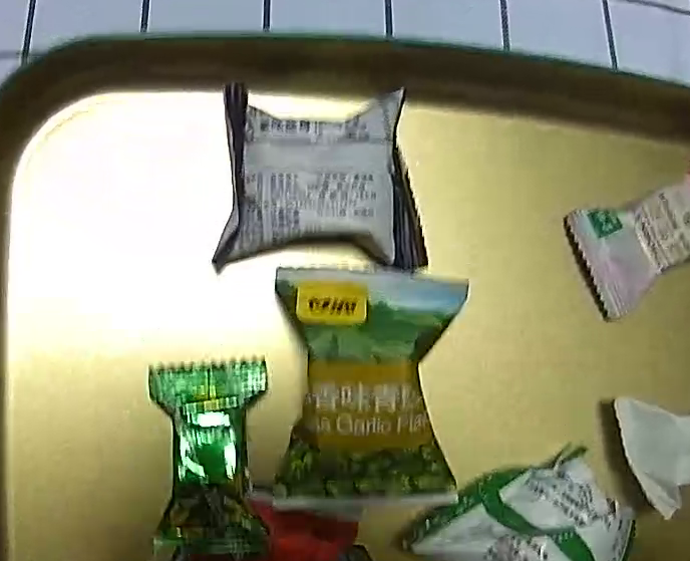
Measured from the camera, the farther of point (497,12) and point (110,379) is point (497,12).
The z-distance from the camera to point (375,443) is 0.20 m.
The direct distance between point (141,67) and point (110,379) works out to 0.09 m.
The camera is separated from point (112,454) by 0.21 m.
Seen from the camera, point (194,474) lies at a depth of 0.20 m.
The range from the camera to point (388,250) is 0.21 m.
